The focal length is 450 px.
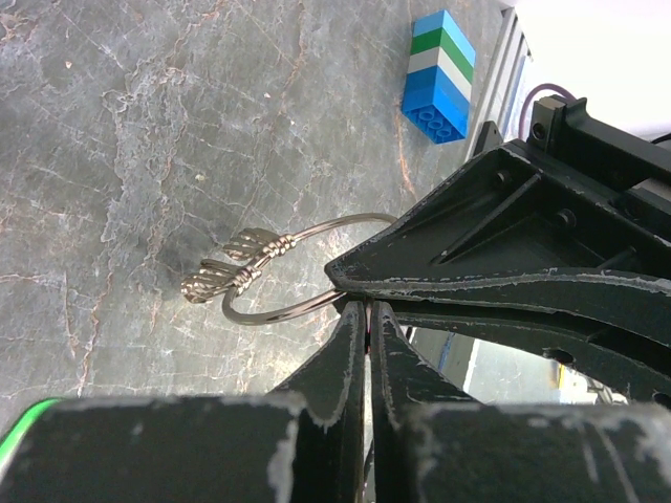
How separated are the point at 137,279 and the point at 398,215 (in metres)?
0.226

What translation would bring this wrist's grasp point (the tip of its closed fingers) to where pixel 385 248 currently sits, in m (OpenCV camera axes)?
(0.007, -0.020, 0.010)

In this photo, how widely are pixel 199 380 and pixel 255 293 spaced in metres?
0.057

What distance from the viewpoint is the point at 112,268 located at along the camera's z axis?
0.708 ft

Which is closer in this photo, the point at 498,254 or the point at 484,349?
the point at 498,254

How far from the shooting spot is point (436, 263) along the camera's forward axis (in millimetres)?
149

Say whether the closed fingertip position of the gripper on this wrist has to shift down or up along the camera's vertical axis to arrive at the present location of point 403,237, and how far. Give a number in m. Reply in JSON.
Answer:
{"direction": "up", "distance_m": 0.024}

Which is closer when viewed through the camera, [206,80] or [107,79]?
[107,79]

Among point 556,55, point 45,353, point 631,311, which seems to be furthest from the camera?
point 556,55

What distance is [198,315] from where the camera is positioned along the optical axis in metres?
0.247

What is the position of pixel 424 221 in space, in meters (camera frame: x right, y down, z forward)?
(0.032, -0.011, 0.162)

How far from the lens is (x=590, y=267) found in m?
0.123

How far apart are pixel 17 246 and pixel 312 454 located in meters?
0.194

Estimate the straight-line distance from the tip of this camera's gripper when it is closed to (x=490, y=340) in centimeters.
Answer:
4.4

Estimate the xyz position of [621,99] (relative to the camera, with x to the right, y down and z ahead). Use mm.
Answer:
(437, -234, 655)

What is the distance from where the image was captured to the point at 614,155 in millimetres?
137

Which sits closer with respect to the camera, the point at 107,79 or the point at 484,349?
the point at 107,79

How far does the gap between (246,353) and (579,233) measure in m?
0.194

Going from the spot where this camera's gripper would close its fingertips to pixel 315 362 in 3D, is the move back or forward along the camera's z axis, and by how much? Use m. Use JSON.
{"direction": "back", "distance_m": 0.053}

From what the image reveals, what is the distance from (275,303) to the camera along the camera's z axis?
0.937 feet

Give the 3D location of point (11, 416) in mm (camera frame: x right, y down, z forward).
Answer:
(-126, 65, 187)

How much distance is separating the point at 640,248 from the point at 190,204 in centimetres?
20.5

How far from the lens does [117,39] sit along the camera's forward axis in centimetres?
21.9

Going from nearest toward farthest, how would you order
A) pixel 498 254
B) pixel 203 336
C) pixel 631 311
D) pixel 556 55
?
pixel 631 311
pixel 498 254
pixel 203 336
pixel 556 55

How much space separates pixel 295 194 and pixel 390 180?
0.111 metres

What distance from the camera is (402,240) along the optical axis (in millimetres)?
159

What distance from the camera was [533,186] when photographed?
146mm
